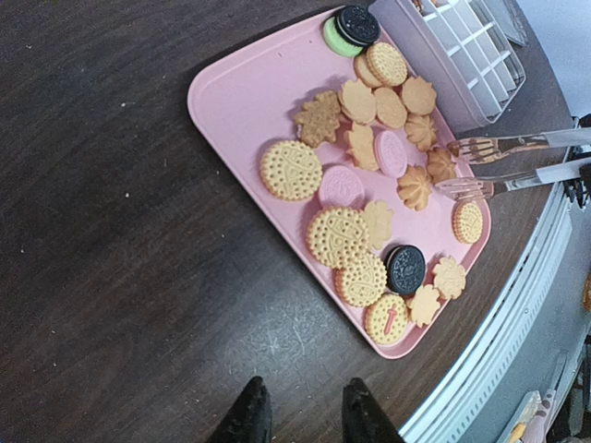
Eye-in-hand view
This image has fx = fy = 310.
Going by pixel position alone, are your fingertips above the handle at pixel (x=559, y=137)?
No.

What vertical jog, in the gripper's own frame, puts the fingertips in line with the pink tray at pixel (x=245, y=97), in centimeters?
It's 8.9 cm up in the gripper's frame.

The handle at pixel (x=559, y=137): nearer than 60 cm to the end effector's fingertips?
Yes.

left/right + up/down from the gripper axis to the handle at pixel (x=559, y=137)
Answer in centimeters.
It's 21.4 cm to the right and 7.9 cm up.

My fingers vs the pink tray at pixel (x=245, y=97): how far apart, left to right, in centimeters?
Something like 4.8 cm to the left.

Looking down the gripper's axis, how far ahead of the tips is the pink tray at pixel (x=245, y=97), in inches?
Approximately 7.3 in.

